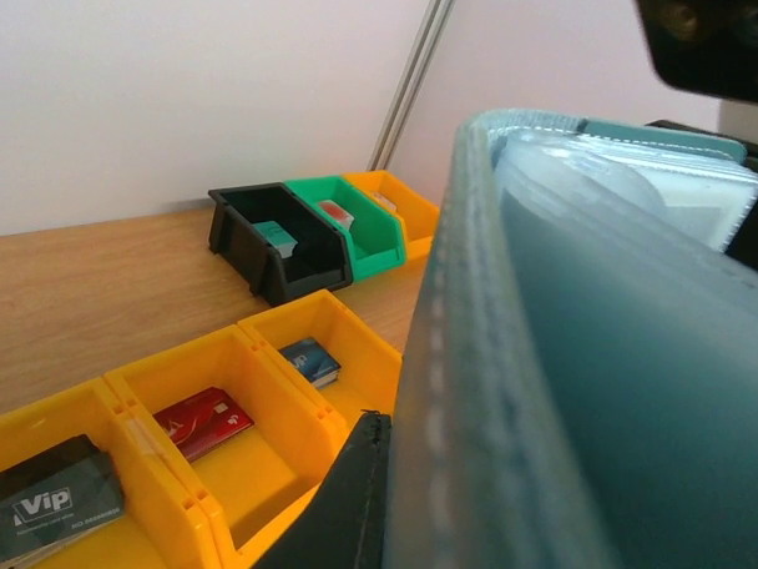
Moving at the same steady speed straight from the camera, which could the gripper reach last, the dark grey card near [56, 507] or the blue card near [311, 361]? the blue card
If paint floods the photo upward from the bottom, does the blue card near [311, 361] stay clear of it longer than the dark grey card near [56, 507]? yes
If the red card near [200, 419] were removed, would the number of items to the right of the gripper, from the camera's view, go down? no
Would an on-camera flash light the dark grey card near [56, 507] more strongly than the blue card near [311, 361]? yes
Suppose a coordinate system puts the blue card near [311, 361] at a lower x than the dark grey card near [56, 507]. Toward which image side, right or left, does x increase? left
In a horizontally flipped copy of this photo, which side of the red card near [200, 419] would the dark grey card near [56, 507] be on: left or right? right
